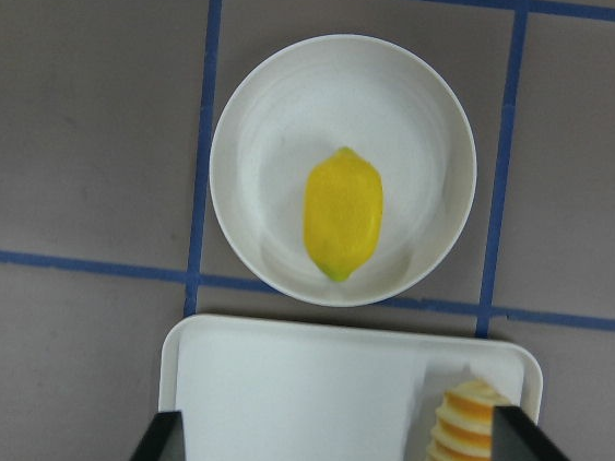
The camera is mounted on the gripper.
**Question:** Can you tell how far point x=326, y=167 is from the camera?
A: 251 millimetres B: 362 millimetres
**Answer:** B

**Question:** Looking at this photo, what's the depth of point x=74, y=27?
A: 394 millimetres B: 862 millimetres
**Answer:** A

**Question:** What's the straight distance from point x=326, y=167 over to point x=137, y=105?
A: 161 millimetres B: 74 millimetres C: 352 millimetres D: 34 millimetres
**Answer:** A

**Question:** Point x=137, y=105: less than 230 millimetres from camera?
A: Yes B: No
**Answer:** B

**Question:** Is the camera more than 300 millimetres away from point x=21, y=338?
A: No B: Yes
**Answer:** B

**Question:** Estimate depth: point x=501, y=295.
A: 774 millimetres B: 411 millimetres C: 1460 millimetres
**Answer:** B

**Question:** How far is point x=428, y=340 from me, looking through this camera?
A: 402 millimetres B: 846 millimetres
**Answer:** A

